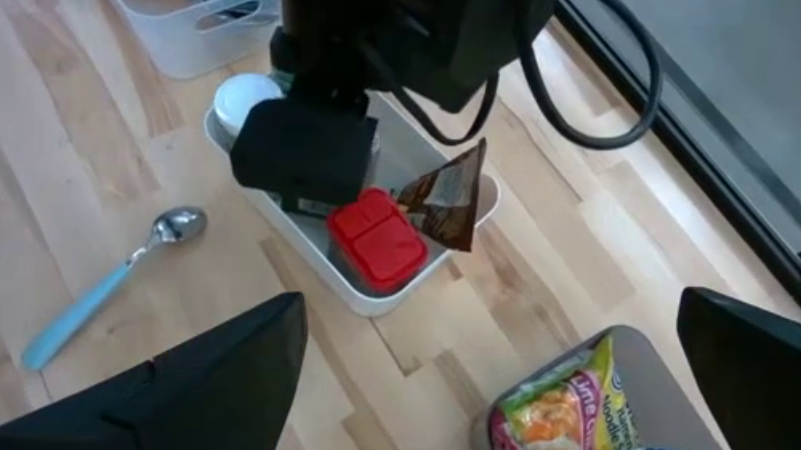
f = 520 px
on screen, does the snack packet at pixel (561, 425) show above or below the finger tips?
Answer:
below
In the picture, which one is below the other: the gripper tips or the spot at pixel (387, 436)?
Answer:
the spot at pixel (387, 436)
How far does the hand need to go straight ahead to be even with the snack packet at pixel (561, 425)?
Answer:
16.6 centimetres
